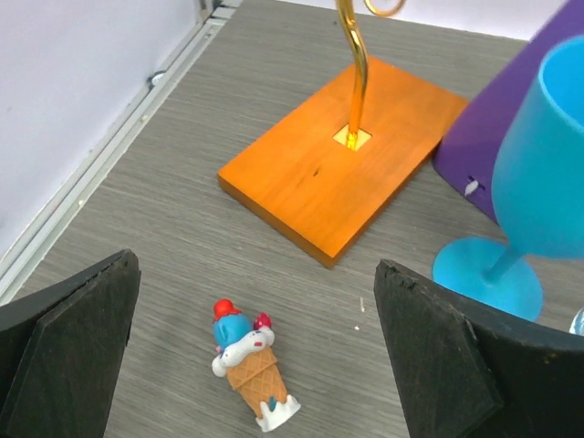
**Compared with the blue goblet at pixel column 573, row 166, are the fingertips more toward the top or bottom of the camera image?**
bottom

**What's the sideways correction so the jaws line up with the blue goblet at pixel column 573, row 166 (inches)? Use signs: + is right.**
4.8

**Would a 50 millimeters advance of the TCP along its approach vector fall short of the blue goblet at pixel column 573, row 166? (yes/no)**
no

